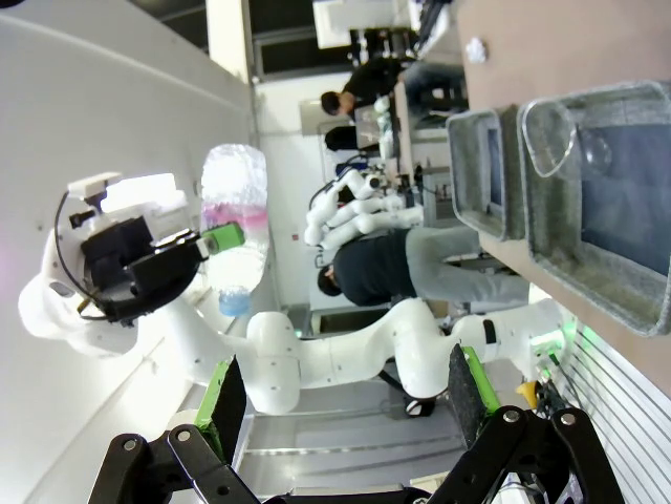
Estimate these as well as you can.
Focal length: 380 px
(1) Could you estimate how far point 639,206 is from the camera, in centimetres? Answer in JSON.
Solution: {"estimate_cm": 32.9}
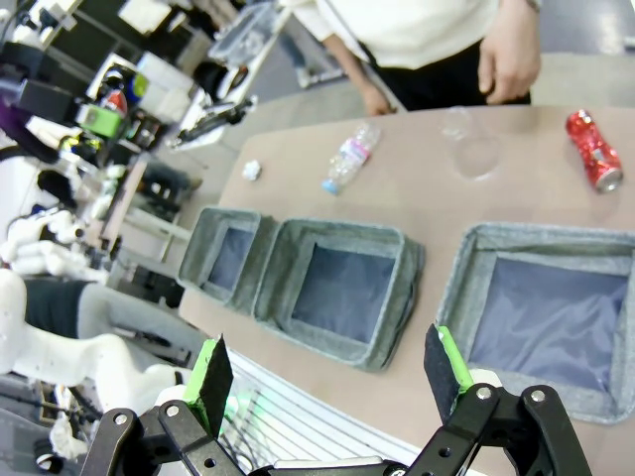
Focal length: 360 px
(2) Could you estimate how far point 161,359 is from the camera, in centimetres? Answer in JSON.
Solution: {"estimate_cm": 215.9}
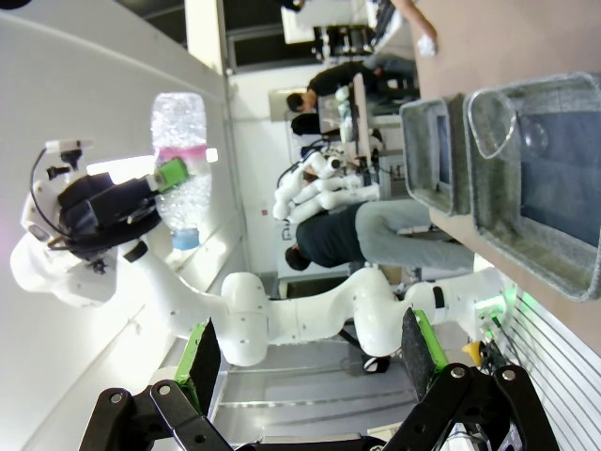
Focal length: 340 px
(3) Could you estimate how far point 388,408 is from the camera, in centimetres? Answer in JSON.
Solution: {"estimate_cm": 348.8}
